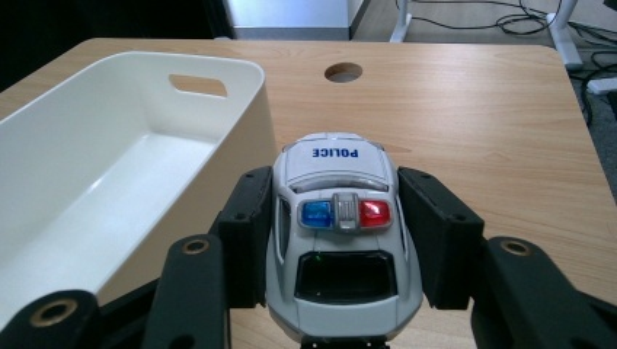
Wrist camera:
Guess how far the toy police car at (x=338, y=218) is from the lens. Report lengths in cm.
8cm.
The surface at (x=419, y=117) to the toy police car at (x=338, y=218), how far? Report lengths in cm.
29cm.
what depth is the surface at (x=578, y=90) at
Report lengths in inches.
51in.
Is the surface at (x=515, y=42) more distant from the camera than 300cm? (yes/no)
No.
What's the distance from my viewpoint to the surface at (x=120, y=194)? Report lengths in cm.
31cm.
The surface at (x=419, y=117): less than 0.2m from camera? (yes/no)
No.
